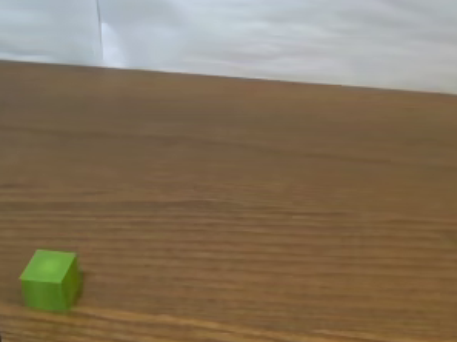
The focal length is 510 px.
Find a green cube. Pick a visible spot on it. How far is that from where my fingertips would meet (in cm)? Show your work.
Where the fingertips would meet: pixel (242, 325), depth ≈ 9.9 cm
Green cube: pixel (50, 278), depth ≈ 30.2 cm
Forward = object depth − fingertip depth = 30.2 − 9.9 = 20.3 cm
Right of the fingertips ≈ -11.5 cm
Down from the fingertips ≈ 3.4 cm
Total distance = √(forward² + right² + down²) = √(20.3² + (-11.5)² + 3.4²) = 23.6 cm
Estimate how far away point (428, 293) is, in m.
0.342
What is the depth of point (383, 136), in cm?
52.8
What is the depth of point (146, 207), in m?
0.410
